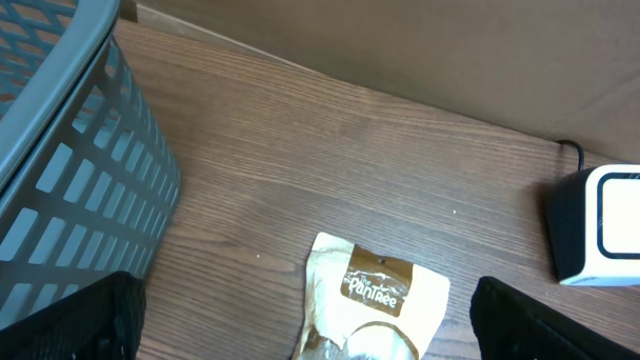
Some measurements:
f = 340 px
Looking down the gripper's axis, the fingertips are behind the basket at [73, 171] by 3.8 inches.
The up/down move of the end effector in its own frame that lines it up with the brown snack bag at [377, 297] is 8.0 inches down.
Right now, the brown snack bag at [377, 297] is 11.4 inches from the gripper tips.
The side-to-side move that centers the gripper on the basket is 5.0 inches left.
